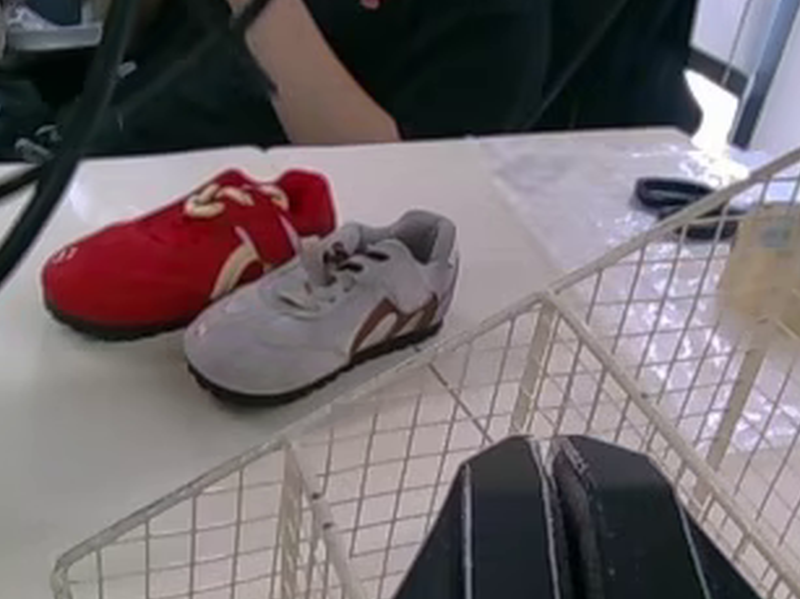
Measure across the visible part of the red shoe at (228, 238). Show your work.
Physical span ~ 16.4 cm
Edges: (58, 318), (329, 191)
Span in the image = sqrt((329 - 58)**2 + (318 - 191)**2) = 299 px
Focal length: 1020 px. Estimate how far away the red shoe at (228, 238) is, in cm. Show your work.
Depth = focal length * physical span / span in the image = 1020 * 16.4 / 299 = 55.9 cm
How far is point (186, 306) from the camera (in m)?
0.540
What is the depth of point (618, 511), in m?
0.079
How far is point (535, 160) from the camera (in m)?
0.800
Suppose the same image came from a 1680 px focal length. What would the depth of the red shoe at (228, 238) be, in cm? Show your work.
Depth = focal length * physical span / span in the image = 1680 * 16.4 / 299 = 92.1 cm
